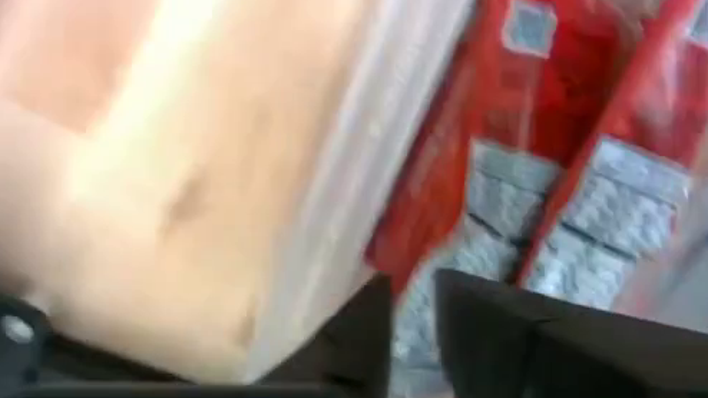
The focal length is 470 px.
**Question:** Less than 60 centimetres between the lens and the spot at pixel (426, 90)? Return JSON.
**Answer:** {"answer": true}

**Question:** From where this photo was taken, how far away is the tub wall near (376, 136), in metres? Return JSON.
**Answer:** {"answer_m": 0.243}

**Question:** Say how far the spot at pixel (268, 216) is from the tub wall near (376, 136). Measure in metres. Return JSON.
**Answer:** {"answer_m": 0.070}

